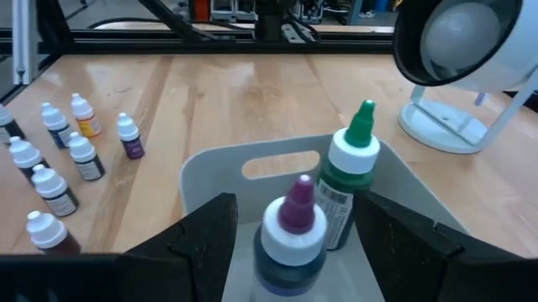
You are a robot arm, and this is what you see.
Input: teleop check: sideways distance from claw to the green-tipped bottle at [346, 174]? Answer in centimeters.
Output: Right by 3.3 cm.
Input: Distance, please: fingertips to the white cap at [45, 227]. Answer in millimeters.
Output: 169 mm.
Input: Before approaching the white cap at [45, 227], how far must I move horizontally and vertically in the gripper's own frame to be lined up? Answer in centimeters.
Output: Left by 15.4 cm, down by 5.0 cm.
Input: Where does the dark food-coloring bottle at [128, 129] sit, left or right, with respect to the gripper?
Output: Left.
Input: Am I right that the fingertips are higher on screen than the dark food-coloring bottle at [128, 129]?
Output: No.
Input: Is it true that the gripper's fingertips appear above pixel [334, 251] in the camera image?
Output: Yes.
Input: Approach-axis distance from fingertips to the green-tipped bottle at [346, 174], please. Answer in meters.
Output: 0.047 m.
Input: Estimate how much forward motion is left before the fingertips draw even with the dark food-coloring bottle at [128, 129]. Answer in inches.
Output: 6.0 in.
